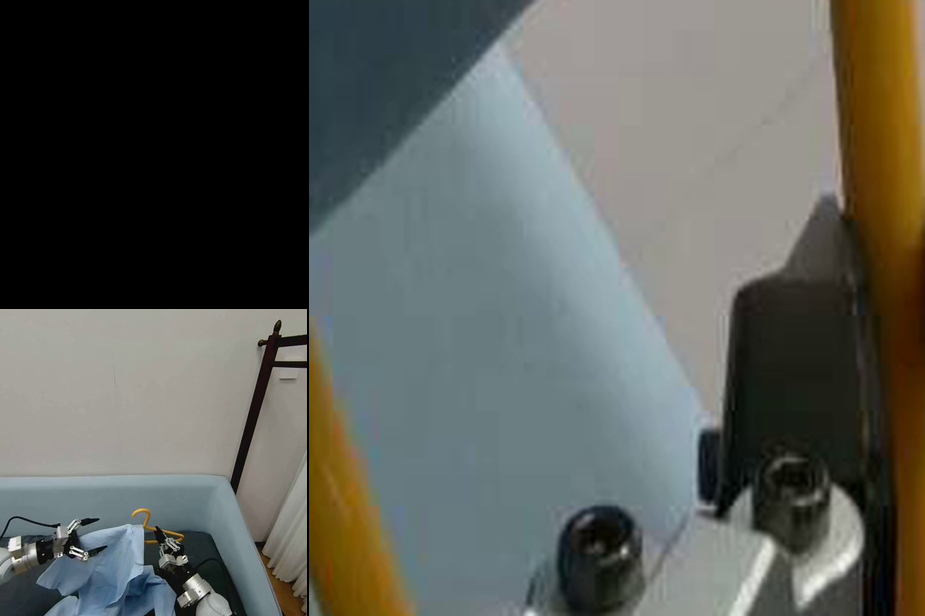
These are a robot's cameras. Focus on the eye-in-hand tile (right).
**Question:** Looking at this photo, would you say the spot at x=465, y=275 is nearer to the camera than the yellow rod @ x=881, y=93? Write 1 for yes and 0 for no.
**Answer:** 0

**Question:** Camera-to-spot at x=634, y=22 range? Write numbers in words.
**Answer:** Sixty-five centimetres.

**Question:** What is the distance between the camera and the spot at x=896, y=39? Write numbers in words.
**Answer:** Twelve centimetres.

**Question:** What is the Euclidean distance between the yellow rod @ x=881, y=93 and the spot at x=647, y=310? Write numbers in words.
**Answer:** Forty-eight centimetres.

